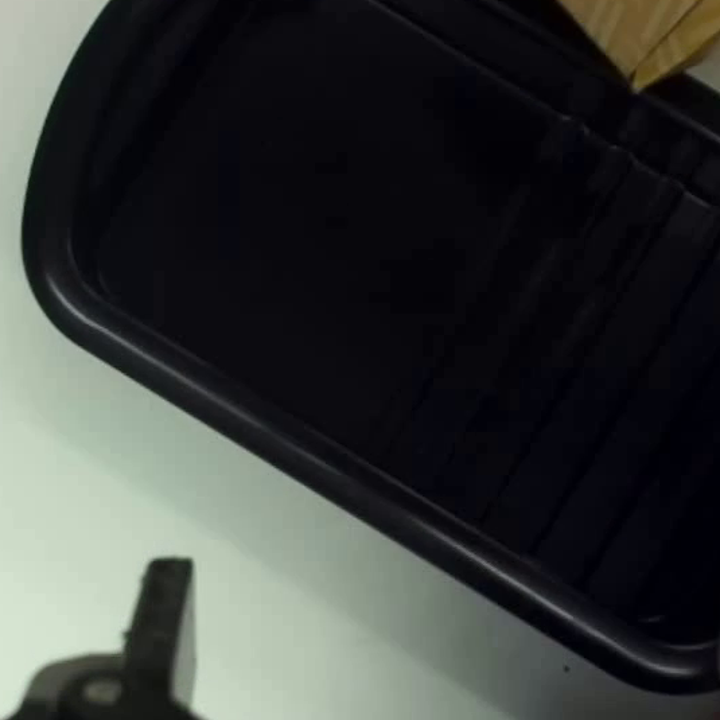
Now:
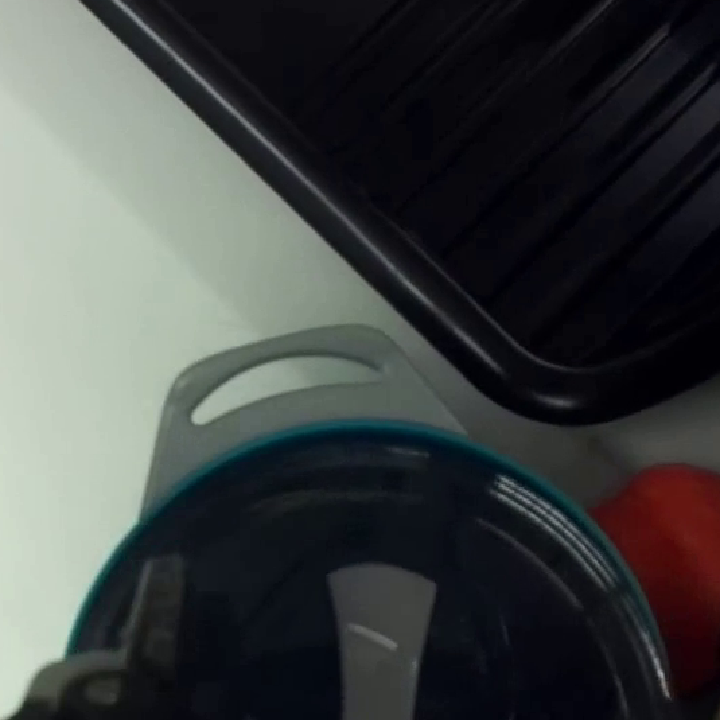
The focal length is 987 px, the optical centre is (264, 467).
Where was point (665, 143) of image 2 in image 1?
[709, 388]
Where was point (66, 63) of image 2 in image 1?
[152, 443]
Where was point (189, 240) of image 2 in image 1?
[304, 580]
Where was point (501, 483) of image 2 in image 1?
out of view
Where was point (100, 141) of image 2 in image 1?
[201, 508]
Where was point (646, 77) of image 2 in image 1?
[678, 331]
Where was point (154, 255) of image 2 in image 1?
[276, 601]
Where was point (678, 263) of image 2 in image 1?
out of view
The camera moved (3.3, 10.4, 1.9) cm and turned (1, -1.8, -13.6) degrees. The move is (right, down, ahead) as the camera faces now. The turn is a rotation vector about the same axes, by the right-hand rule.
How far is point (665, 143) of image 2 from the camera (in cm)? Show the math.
Match in image 1: (709, 388)
Lens distortion: small
Without the rotation = (709, 388) rotated by (-1, 1.8, 13.6) degrees = (751, 516)
Parallax in y = 516 - 143 = 373 px
Pixels from centre = 516 - 467 = 49 px
Depth = (focal length * move down - pixels from centre * move ahead) / parallax = (987 * 10.4 - 49 * 1.9) / 373 = (10264.8 - 93.1) / 373 = 10171.7 / 373 = 27.3 cm
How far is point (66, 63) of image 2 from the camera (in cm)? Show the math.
Match in image 1: (152, 443)
Lens distortion: small
Without the rotation = (152, 443) rotated by (-1, 1.8, 13.6) degrees = (190, 438)
Parallax in y = 438 - 63 = 375 px
Pixels from centre = 438 - 467 = -29 px
Depth = (focal length * move down - pixels from centre * move ahead) / parallax = (987 * 10.4 - (-29) * 1.9) / 375 = (10264.8 - (-55.1)) / 375 = 10319.9 / 375 = 27.5 cm
